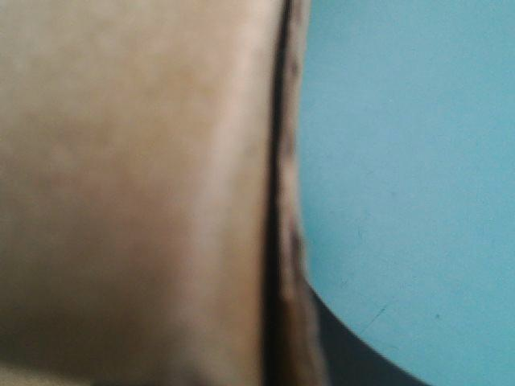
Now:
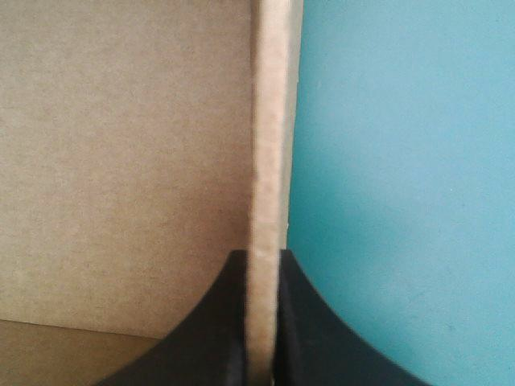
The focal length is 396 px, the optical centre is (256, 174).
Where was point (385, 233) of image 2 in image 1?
[348, 134]
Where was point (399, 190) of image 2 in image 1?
[358, 104]
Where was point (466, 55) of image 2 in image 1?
[399, 16]
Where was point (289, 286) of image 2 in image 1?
on the gripper
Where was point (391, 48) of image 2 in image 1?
[351, 11]
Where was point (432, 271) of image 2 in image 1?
[380, 159]
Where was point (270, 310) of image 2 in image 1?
moved
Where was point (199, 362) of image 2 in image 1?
on the gripper
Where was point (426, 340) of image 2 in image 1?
[377, 207]
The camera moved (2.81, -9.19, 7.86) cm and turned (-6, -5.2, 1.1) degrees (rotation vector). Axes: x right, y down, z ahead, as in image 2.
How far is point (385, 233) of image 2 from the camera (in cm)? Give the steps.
In image 1: (348, 134)
Lens distortion: small
Without the rotation = (348, 134) rotated by (6, 5.2, -1.1) degrees = (388, 88)
Shift in y = 88 − 233 = -145 px
Pixels from centre = 88 − 174 = -86 px
Depth = (focal length × move down − pixels from centre × move ahead) ÷ shift = (396 × (-9.19) − (-86) × 7.86) ÷ (-145) = (-3639.24 − (-675.96)) ÷ (-145) = -2963.28 ÷ (-145) = 20.4 cm
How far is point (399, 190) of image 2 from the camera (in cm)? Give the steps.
In image 1: (358, 104)
Lens distortion: small
Without the rotation = (358, 104) rotated by (6, 5.2, -1.1) degrees = (399, 55)
Shift in y = 55 − 190 = -135 px
Pixels from centre = 55 − 174 = -119 px
Depth = (focal length × move down − pixels from centre × move ahead) ÷ shift = (396 × (-9.19) − (-119) × 7.86) ÷ (-135) = (-3639.24 − (-935.34)) ÷ (-135) = -2703.9 ÷ (-135) = 20.0 cm
